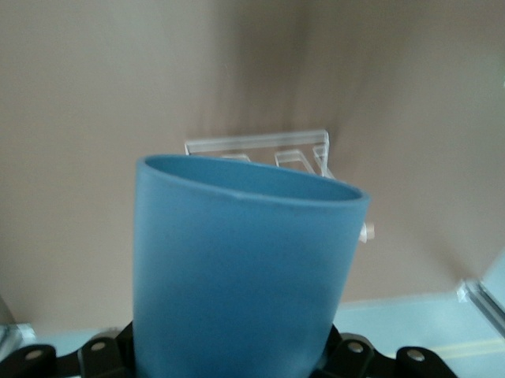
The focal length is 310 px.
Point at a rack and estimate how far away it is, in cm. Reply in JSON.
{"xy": [260, 146], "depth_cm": 48.6}
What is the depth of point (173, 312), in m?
0.08
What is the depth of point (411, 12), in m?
0.41
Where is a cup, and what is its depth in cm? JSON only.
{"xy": [241, 271], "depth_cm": 7.5}
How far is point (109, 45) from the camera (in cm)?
37.3
